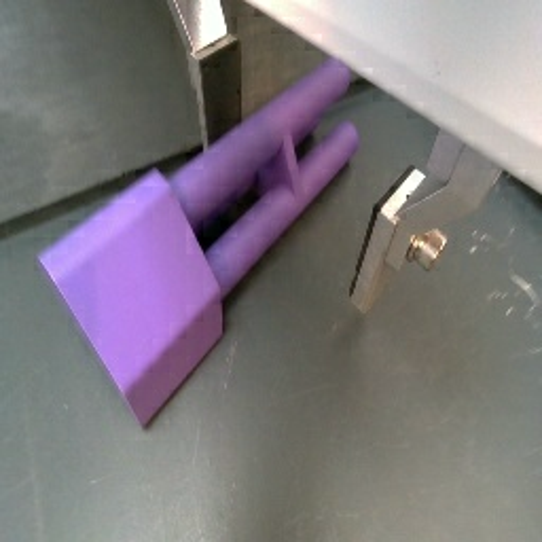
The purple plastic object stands 2.0 inches high.
